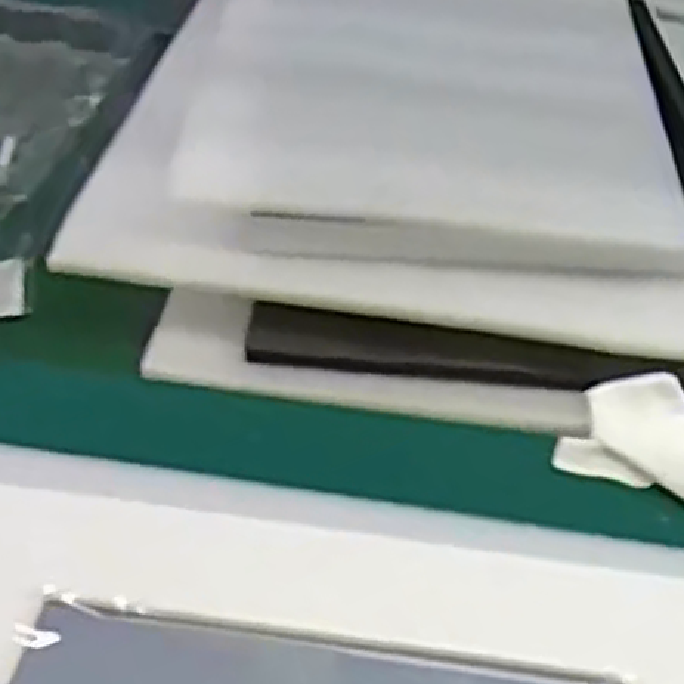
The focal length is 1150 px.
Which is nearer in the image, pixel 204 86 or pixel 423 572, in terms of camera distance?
pixel 423 572

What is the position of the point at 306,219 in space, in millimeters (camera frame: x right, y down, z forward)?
(-16, -57, 541)

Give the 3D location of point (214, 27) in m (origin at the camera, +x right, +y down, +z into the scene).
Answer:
(-0.071, -0.177, 0.664)

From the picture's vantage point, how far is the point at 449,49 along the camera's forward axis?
2.141 ft

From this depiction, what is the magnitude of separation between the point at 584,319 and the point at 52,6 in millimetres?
479

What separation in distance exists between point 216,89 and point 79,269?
0.120 meters

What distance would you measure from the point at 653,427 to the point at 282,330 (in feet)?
0.586

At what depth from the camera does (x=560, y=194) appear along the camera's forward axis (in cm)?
55.3

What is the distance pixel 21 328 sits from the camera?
0.576 metres

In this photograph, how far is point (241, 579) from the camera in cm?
41.2

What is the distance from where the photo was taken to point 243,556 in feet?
1.385

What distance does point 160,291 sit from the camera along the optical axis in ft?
1.842

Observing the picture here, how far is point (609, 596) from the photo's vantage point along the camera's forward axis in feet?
1.333

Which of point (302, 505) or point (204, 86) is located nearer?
point (302, 505)

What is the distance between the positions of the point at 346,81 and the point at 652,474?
261mm

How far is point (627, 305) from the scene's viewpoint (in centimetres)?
53.5

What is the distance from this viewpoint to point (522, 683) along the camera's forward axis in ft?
1.249

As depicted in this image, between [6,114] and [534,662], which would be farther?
[6,114]

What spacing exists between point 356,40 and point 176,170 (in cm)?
15.8

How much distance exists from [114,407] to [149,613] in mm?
139

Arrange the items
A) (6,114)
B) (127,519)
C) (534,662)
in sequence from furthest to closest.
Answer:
(6,114)
(127,519)
(534,662)

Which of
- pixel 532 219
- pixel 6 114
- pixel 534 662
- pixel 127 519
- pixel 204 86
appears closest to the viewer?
pixel 534 662

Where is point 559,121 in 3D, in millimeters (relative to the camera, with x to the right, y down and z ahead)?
(115, -116, 607)
